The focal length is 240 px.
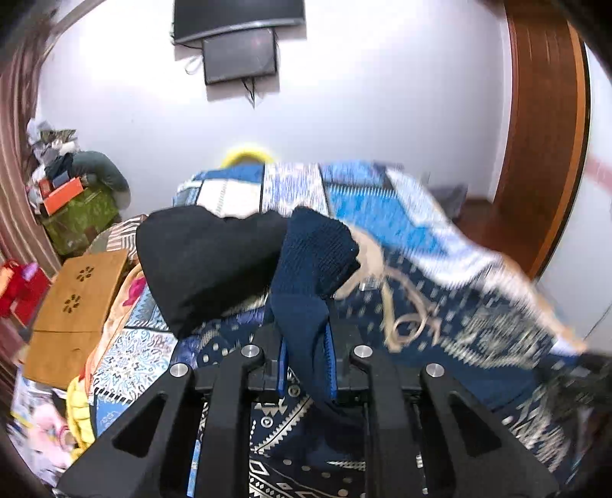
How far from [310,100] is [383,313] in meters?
1.256

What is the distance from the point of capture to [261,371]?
7.0 centimetres

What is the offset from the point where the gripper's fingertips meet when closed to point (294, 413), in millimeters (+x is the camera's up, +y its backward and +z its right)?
(-123, -51, -12)

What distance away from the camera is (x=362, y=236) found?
16.01 inches

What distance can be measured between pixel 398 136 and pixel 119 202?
1957 mm

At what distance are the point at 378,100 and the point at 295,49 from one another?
581 mm

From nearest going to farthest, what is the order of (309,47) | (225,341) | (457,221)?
(225,341) < (309,47) < (457,221)

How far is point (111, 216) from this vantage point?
3.790 feet

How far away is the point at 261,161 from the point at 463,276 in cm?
123.5

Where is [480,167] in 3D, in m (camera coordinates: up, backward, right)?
(0.680, -1.536, 1.484)

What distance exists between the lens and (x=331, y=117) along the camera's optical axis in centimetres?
121.6

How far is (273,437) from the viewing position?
0.549ft

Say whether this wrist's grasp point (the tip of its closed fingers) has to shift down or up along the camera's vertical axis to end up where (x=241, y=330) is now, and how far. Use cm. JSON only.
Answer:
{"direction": "down", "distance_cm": 6.6}

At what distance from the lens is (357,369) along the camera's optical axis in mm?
71

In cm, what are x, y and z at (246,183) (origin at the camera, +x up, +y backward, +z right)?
(17.5, -61.4, -16.9)

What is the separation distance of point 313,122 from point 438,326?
4.165ft

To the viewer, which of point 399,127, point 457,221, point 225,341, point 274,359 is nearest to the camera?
point 274,359

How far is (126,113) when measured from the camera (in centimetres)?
93.2

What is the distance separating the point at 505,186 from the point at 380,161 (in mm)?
1245

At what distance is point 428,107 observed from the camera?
4.002 feet

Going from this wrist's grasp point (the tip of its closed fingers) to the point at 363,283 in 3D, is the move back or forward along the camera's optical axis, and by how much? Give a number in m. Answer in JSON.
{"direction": "forward", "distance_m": 0.163}

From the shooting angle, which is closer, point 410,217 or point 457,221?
point 410,217

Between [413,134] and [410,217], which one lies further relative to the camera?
[413,134]

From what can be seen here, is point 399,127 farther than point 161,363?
Yes

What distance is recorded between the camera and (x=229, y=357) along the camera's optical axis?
73mm

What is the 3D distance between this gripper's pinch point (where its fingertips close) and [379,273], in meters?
0.199

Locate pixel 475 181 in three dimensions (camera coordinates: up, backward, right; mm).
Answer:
(575, -1608, 1459)
